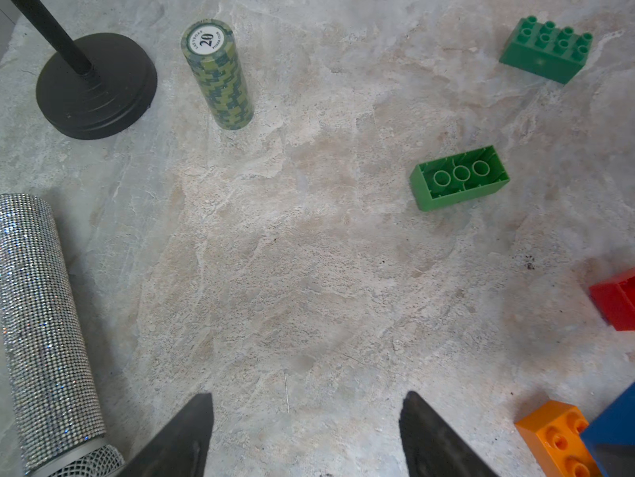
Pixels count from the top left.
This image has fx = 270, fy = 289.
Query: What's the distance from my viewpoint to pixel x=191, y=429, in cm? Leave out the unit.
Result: 7.2
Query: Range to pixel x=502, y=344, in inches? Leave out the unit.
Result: 7.6
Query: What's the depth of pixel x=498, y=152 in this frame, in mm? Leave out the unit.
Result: 243
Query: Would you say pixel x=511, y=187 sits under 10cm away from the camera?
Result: no
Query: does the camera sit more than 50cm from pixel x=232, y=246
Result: no
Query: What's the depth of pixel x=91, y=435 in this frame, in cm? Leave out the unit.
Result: 14.9
